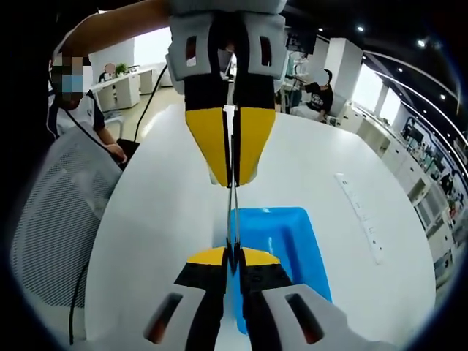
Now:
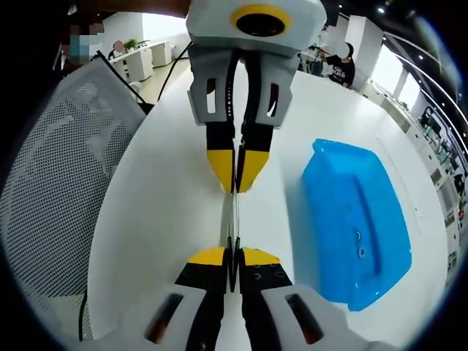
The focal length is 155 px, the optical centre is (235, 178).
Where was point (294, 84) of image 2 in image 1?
hidden
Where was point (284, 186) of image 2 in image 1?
[213, 241]
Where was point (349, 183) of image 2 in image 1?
[279, 235]
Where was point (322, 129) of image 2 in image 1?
[266, 183]
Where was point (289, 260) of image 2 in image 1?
hidden
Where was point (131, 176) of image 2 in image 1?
[113, 227]
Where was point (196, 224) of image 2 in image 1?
[152, 264]
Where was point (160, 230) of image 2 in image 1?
[131, 266]
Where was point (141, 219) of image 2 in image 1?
[120, 258]
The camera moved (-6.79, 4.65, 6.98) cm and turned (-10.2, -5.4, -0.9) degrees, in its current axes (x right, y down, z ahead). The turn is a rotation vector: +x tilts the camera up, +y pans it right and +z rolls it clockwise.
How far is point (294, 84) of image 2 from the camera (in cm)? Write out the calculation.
In image 1: hidden, so can't triangulate
Estimated depth ≈ 39.3 cm
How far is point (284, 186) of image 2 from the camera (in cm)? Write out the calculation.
In image 1: (213, 241)
Lens distortion: small
With the camera's turn undone = (213, 241) rotated by (10.2, 5.4, 0.9) degrees = (228, 210)
Shift in x = 228 − 284 = -56 px
Pixels from centre = 228 − 235 = -7 px
Depth = (focal length × move right − pixels from centre × move ahead) ÷ shift = (155 × (-6.79) − (-7) × 6.98) ÷ (-56) = (-1052.45 − (-48.86)) ÷ (-56) = -1003.59 ÷ (-56) = 17.9 cm
